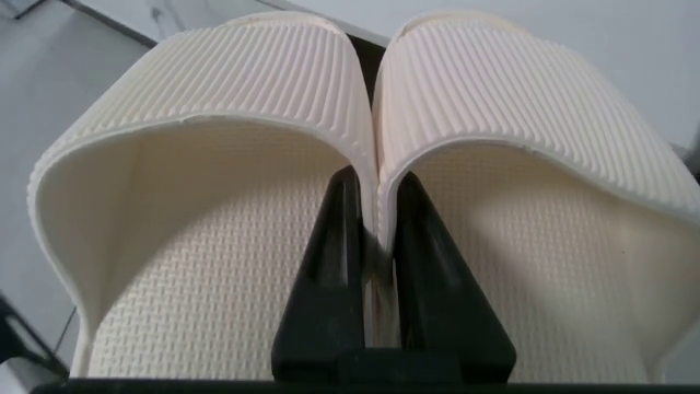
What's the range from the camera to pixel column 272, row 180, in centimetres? 16.4cm
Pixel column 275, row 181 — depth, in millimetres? 164mm
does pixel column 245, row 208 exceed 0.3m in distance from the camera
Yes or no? no
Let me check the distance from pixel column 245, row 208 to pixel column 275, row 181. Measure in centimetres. 1.8cm
